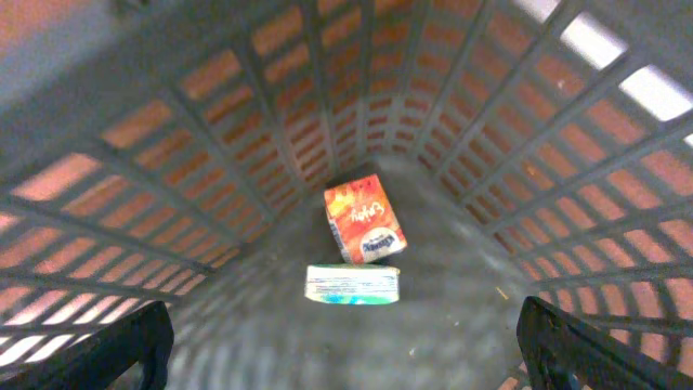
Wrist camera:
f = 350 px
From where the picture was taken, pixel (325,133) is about 0.262 m away.
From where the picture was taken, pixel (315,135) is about 0.255 m away.
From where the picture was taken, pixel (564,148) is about 0.204 m away.
